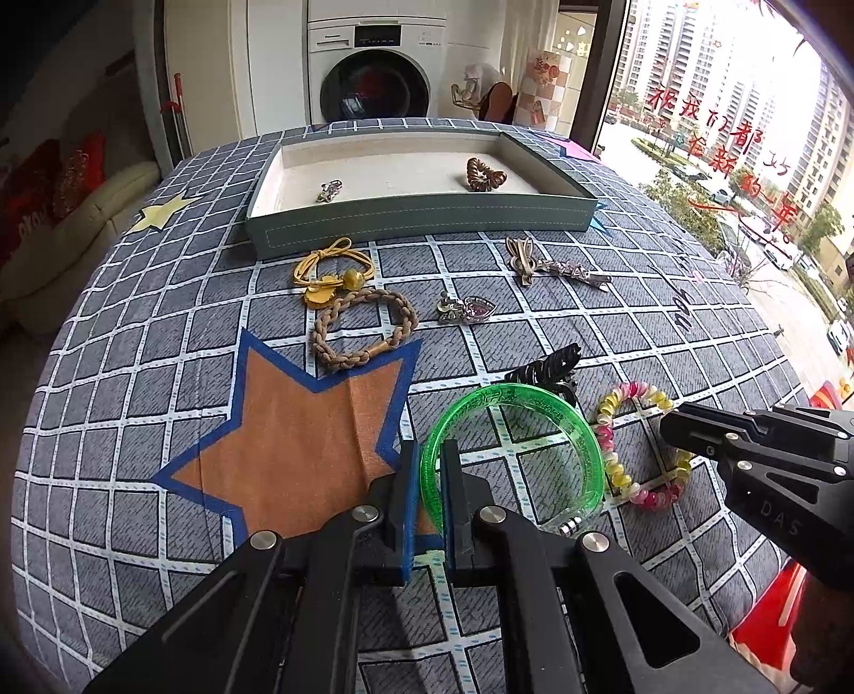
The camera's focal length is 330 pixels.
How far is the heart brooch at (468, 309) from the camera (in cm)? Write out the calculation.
True size ≈ 3.3 cm
Opposite edges: (436, 309), (493, 310)
Apparent size = √((493 − 436)² + (310 − 309)²) = 57 px
Depth = focal length × true size / apparent size = 330 × 3.3 / 57 = 19.1 cm
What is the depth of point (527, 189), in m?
0.305
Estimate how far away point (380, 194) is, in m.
0.269
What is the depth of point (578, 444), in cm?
13.5
